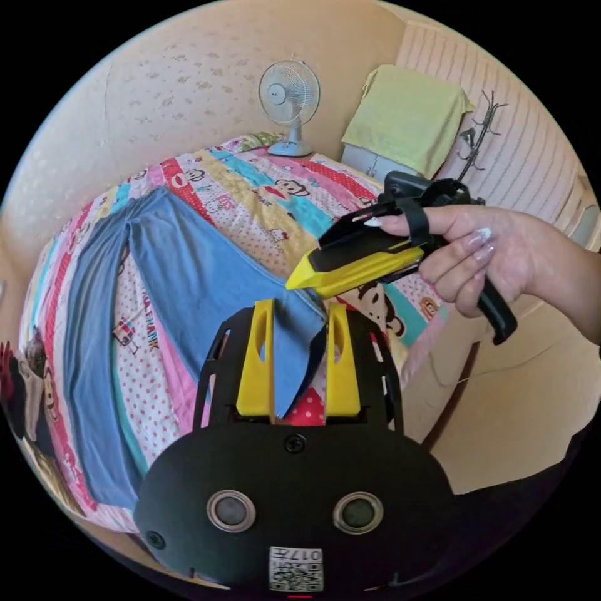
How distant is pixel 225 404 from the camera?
61mm

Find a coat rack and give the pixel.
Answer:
(482,130)

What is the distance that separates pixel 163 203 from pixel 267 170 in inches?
16.68

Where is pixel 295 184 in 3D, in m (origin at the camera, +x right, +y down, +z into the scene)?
(-0.026, -0.430, 0.534)

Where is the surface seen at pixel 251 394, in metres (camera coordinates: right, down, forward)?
(-0.021, 0.036, 0.067)

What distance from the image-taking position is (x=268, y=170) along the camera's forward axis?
59.6 cm

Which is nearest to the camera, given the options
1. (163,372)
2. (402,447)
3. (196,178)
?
(402,447)

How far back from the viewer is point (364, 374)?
0.075 m

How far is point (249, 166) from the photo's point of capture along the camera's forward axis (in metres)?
0.610

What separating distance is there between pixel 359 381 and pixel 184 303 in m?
0.311

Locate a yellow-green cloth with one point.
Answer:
[407,116]

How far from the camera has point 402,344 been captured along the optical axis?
0.923ft

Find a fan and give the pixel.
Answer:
(289, 94)

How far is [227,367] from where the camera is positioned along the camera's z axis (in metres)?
0.076

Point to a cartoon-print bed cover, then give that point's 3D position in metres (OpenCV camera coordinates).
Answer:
[263, 206], at (-0.107, -0.274, 0.434)

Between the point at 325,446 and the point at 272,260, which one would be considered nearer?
the point at 325,446

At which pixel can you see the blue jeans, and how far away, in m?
[181,269], 0.303 m

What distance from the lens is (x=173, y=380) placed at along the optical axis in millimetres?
209

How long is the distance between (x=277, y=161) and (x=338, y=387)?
948mm

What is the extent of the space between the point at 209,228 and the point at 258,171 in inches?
16.89

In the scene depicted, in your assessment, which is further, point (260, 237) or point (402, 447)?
point (260, 237)

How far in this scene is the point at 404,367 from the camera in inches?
10.71
